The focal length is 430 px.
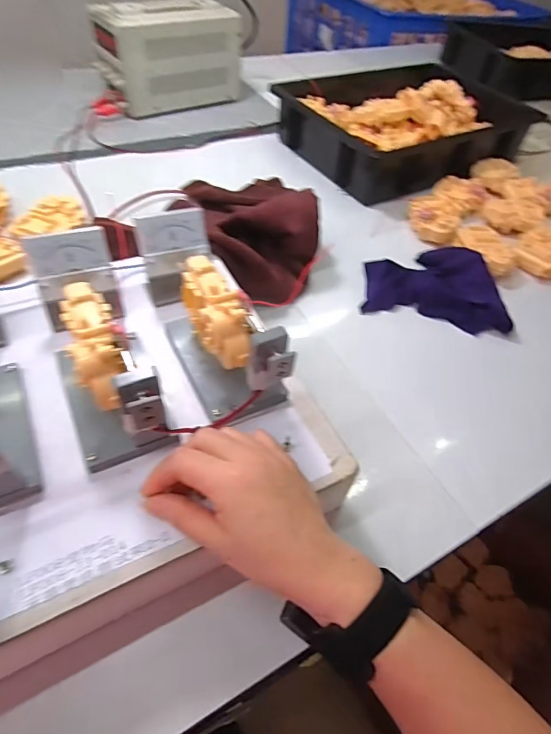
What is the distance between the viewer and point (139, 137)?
0.79m

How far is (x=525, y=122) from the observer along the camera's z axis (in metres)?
0.82

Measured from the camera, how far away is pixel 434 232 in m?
0.65

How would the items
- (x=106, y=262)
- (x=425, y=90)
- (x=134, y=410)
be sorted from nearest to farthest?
(x=134, y=410)
(x=106, y=262)
(x=425, y=90)

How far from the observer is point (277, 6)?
218.2 cm

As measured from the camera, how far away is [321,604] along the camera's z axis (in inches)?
9.62

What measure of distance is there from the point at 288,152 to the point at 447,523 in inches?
27.67

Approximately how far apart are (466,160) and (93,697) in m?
0.90

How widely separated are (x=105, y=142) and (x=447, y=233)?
606 millimetres

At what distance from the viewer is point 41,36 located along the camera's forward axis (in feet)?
4.01

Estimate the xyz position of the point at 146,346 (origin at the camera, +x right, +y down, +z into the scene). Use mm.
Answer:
(-116, -18, 385)

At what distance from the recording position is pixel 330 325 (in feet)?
1.74

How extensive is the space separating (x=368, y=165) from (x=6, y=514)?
66.9cm

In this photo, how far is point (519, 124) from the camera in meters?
0.82

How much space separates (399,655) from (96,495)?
21.9 cm

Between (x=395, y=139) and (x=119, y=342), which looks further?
(x=395, y=139)

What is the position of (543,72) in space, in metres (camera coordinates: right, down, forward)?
(0.765, -0.838, 1.222)

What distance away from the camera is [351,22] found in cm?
142.9

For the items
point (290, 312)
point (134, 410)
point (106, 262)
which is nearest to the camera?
point (134, 410)

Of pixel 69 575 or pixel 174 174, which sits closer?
pixel 69 575

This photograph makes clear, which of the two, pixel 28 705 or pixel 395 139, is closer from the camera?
pixel 28 705

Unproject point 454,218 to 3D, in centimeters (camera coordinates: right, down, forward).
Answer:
(27.9, -23.0, 66.4)

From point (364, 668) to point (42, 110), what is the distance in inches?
41.70
